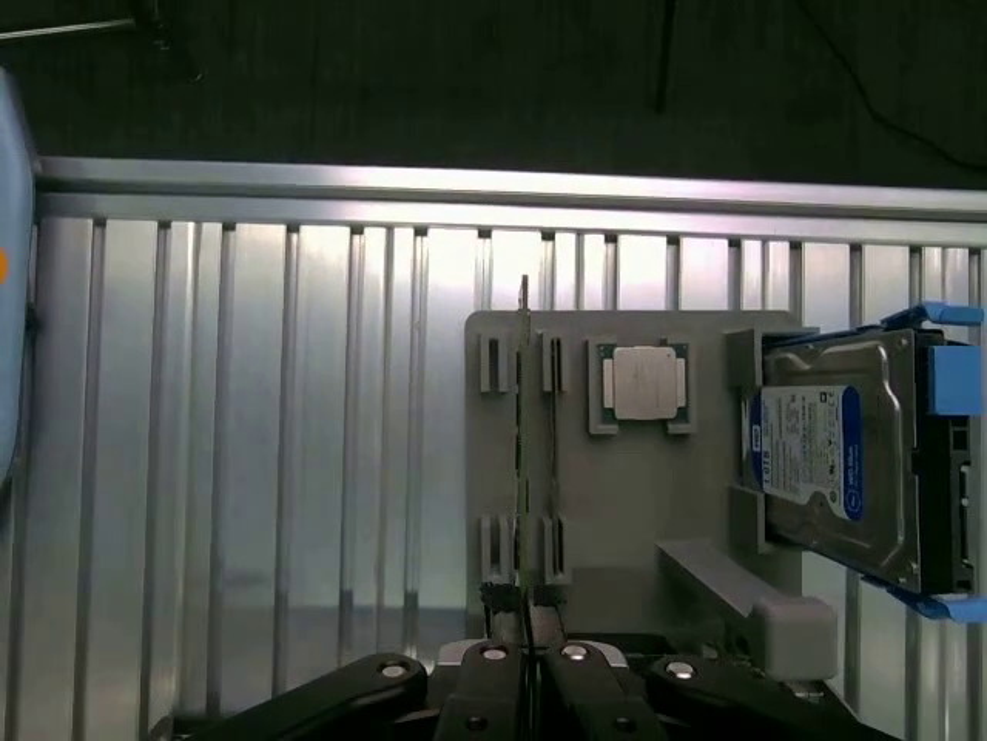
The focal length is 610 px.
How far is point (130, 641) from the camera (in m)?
0.365
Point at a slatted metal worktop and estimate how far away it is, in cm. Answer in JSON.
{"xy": [233, 465], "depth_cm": 37.1}
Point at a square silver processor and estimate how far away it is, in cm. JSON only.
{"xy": [643, 382], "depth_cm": 35.8}
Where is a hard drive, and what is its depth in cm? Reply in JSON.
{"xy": [833, 454], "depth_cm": 27.4}
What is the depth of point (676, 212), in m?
0.386
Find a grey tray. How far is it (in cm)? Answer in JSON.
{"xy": [617, 541], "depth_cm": 36.7}
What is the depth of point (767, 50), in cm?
129.3
